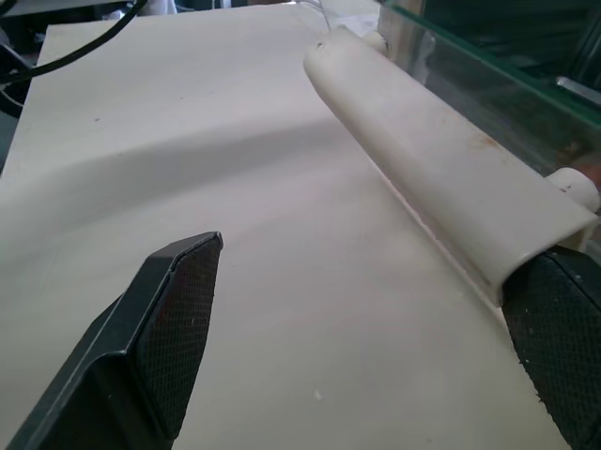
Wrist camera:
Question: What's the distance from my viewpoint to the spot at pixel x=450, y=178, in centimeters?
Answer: around 9.4cm

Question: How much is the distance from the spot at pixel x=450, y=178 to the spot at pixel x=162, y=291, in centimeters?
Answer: around 7.3cm

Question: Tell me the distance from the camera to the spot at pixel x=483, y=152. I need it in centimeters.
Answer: around 9.8cm

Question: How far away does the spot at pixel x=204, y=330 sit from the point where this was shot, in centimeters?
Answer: around 8.5cm

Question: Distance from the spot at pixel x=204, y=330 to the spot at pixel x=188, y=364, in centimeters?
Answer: around 1.1cm

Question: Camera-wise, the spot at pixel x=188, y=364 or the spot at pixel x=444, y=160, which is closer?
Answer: the spot at pixel x=188, y=364

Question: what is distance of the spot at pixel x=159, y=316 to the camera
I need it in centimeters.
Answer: around 6.5cm

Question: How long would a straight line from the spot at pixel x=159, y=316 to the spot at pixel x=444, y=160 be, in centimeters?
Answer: around 7.9cm

